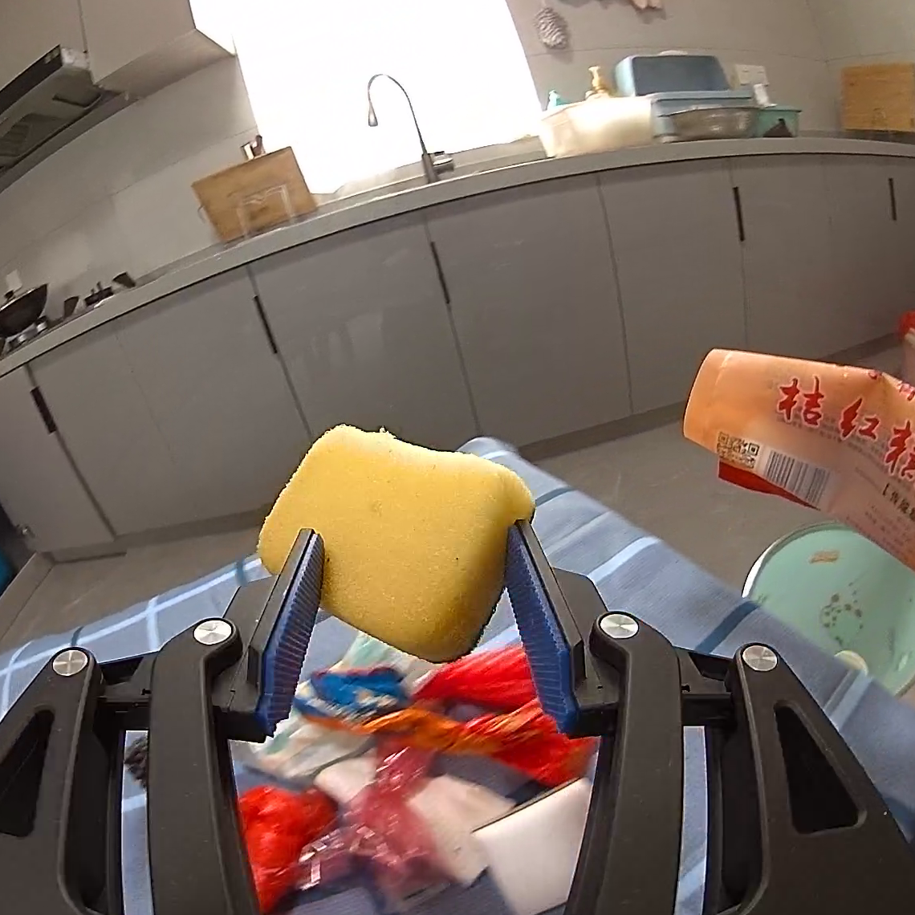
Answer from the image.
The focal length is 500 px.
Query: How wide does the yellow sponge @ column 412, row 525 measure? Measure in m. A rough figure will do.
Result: Close to 0.05 m.
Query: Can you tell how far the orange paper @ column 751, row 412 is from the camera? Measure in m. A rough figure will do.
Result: It's 0.16 m away.
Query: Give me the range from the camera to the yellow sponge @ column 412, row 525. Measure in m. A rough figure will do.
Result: 0.11 m, roughly.
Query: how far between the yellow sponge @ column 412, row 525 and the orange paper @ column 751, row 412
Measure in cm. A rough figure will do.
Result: Straight line: 15 cm.
